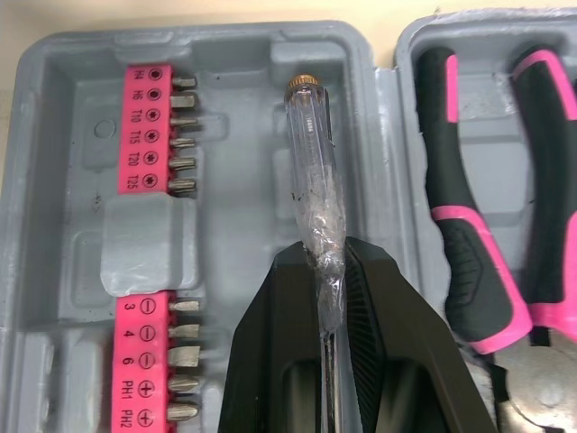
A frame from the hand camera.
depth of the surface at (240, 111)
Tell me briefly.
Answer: 124 mm, roughly.
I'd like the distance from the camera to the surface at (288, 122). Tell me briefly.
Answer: Roughly 111 mm.
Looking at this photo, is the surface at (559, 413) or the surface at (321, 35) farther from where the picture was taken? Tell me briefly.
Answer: The surface at (321, 35), I'd say.
